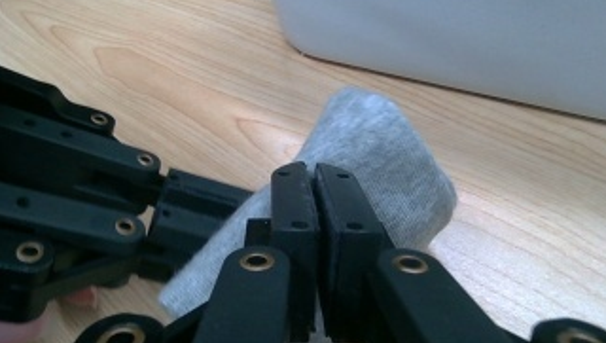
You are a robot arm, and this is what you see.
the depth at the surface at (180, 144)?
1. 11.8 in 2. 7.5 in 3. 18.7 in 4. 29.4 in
2
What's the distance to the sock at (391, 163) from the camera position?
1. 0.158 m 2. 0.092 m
2
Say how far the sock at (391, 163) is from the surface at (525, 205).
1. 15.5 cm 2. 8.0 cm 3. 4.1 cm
2
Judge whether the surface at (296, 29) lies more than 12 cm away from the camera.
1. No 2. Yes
2
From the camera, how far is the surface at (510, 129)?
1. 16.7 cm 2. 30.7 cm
1
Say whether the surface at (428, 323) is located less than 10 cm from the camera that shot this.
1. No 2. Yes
2
